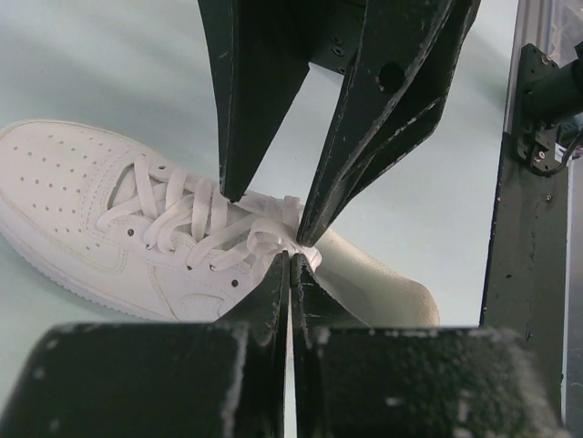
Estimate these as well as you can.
depth of the surface at (169,172)
A. 199 mm
B. 124 mm
C. 319 mm
D. 510 mm
A. 199 mm

How far is the surface at (122,312) from me, looking through this camera?
A. 230 mm
B. 961 mm
C. 371 mm
D. 597 mm
A. 230 mm

I'd like to know which is nearer the camera: the surface at (78,116) or the surface at (43,174).
A. the surface at (43,174)
B. the surface at (78,116)
A. the surface at (43,174)

So which is further, the surface at (320,136) or the surface at (467,156)?
A. the surface at (320,136)
B. the surface at (467,156)
B. the surface at (467,156)

Determine whether the surface at (444,308) is located at a distance greater than 500 mm from the camera.
A. Yes
B. No
B. No

What is the Euclidean distance between the surface at (43,174) and the surface at (78,116)?
A. 59 mm
B. 86 mm
C. 125 mm
D. 41 mm
B. 86 mm

